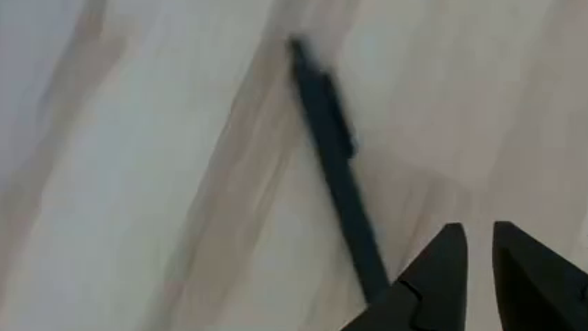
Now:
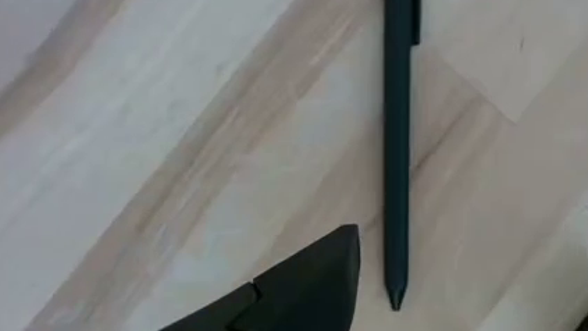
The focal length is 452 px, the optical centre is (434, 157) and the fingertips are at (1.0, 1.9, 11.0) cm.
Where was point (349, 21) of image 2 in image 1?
[278, 153]
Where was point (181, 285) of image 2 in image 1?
out of view
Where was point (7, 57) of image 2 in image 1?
out of view
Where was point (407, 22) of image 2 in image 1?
[336, 139]
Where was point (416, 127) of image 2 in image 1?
[382, 233]
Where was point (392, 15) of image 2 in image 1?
[319, 136]
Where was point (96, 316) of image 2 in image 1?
out of view
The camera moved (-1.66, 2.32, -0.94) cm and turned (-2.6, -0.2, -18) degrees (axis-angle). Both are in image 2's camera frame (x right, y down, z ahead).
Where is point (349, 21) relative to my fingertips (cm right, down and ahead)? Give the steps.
Same point in image 1: (278, 153)
Lens distortion: small
Corrected for the turn = (278, 153) rotated by (2.6, 0.2, 18) degrees = (291, 85)
Disparity in y = 85 - 21 = 64 px
Pixels from centre = 85 - 157 = -72 px
Depth = (focal length × move down - pixels from centre × move ahead) / disparity = (452 × 2.32 - (-72) × (-0.94)) / 64 = (1048.64 - 67.68) / 64 = 980.96 / 64 = 15.3 cm
Right of the camera = (x - centre x) × depth / focal length = (349 - 434) × 15.3 / 452 = -2.9 cm
Down from the camera = (y - centre y) × depth / focal length = (21 - 157) × 15.3 / 452 = -4.6 cm
Offset = (right, down, depth) - fingertips = (-2.9, -4.6, 15.3) - (1.0, 1.9, 11.0) = (-3.9, -6.5, 4.3) cm
Is that point where the fingertips would close? no
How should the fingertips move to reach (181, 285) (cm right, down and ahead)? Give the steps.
Same point in image 1: out of view, so can't triangulate
Depth ≈ 15.2 cm
Right of the camera = (x - centre x) × depth / focal length = (181 - 434) × 15.2 / 452 = -8.5 cm
Down from the camera = (y - centre y) × depth / focal length = (285 - 157) × 15.2 / 452 = 4.3 cm
Offset = (right, down, depth) - fingertips = (-8.5, 4.3, 15.2) - (1.0, 1.9, 11.0) = (-9.5, 2.4, 4.2) cm
Is that point where the fingertips would close? no
